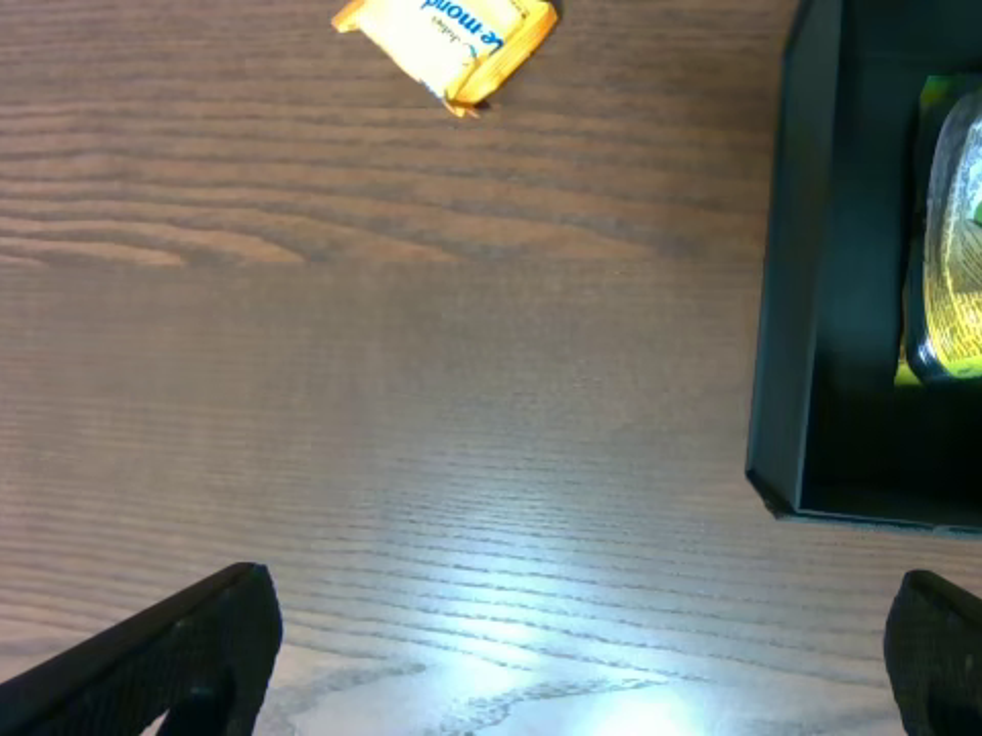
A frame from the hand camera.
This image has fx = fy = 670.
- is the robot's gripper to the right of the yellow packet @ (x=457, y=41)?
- yes
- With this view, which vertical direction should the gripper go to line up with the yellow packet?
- up
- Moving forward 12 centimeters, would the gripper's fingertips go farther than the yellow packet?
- no
